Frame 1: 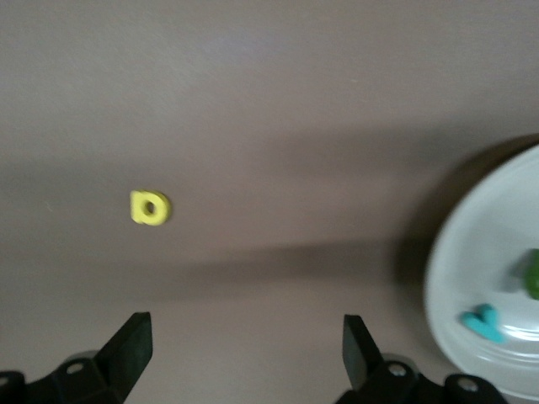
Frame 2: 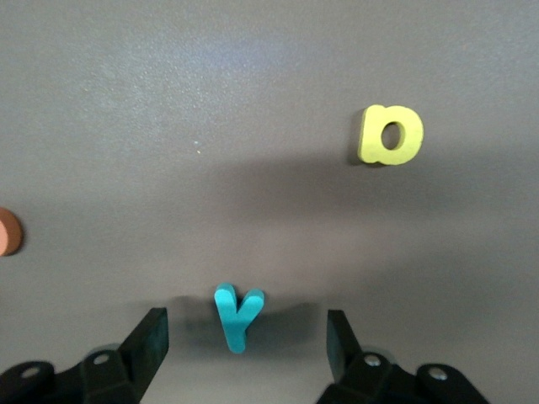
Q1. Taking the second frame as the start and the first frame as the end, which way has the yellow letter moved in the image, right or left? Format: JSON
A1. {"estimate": "left"}

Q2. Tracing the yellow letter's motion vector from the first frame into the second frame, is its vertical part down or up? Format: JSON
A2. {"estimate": "up"}

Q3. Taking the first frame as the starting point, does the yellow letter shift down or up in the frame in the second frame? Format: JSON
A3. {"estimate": "up"}

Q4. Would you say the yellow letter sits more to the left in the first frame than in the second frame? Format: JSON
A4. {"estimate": "yes"}

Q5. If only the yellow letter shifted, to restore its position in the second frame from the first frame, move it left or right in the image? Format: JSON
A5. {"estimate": "right"}

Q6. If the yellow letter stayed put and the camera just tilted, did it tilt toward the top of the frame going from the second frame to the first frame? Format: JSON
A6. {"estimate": "yes"}

